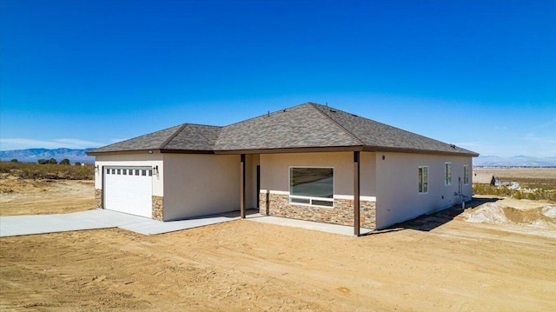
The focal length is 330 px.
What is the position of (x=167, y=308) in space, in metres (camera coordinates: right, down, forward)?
(-1.78, 2.45, 5.27)

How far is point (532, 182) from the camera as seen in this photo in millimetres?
50406

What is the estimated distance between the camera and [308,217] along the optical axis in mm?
13133

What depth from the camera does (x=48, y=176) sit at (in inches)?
1372

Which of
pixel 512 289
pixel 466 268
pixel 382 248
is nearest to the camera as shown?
pixel 512 289

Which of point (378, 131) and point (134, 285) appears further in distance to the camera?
point (378, 131)

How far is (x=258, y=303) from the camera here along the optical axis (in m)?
5.53

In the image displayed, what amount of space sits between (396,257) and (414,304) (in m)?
2.87

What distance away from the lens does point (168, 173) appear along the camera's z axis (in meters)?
13.3

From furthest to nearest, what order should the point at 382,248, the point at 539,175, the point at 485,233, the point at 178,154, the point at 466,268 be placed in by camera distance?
1. the point at 539,175
2. the point at 178,154
3. the point at 485,233
4. the point at 382,248
5. the point at 466,268

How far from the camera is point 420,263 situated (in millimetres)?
7758

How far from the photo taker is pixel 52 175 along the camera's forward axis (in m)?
36.2

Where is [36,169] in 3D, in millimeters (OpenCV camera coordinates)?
(-27925, 1610, 38062)

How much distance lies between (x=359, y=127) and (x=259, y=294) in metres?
9.56

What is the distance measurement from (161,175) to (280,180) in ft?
16.0

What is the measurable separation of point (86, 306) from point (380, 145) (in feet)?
30.4

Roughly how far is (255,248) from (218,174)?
21.2ft

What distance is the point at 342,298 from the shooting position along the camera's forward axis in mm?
5766

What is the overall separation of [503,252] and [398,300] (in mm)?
5124

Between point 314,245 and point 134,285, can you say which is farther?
point 314,245

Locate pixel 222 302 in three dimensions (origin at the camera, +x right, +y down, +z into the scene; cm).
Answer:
(-93, 249, 556)

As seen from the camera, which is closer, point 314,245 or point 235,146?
point 314,245

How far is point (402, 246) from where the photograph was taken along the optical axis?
30.8 ft
